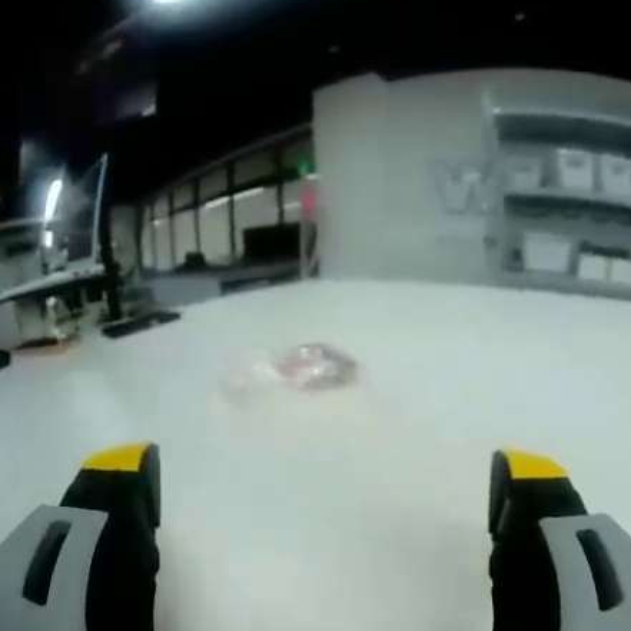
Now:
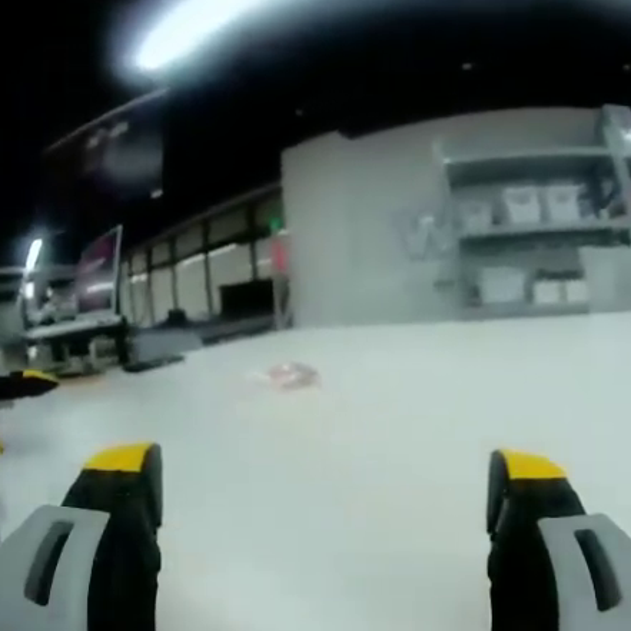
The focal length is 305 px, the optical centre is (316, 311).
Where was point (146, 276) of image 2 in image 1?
[168, 220]
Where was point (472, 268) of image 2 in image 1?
[516, 230]
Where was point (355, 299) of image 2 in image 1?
[388, 250]
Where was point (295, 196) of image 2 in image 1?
[327, 139]
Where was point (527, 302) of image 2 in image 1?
[570, 274]
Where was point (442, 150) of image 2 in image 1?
[492, 99]
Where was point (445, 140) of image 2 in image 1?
[496, 89]
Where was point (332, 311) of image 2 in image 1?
[362, 260]
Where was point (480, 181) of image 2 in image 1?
[528, 138]
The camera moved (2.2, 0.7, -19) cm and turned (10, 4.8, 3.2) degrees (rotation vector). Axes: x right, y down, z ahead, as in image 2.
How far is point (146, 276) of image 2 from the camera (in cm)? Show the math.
Same point in image 1: (168, 220)
Lens distortion: too large to triangulate
Depth by eye: about 477.8 cm
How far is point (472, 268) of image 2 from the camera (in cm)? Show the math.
Same point in image 1: (516, 230)
Lens distortion: too large to triangulate
Depth by eye: about 240.1 cm
